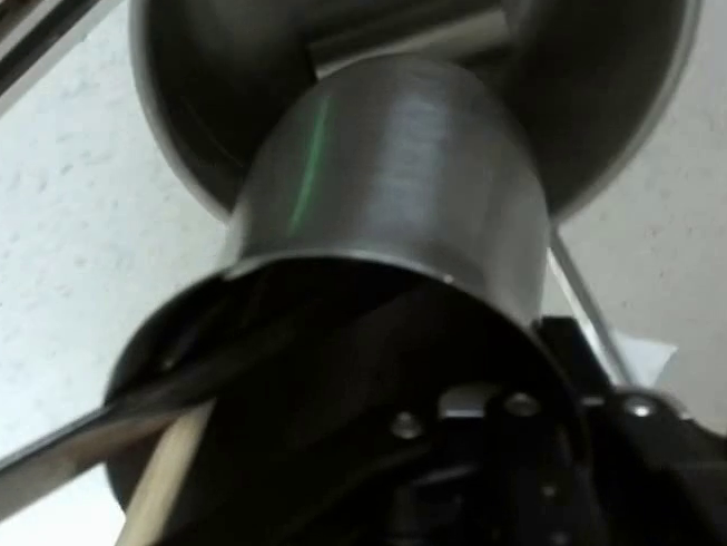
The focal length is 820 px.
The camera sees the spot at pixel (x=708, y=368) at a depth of 0.519 meters.
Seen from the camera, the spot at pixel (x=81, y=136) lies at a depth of 0.353 meters.
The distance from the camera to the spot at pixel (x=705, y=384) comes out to 0.527 meters.
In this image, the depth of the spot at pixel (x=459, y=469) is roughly 0.120 meters.
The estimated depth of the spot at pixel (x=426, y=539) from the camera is 0.122 meters.
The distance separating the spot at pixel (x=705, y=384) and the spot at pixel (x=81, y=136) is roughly 0.407 meters.
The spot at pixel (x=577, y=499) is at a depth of 0.096 meters.
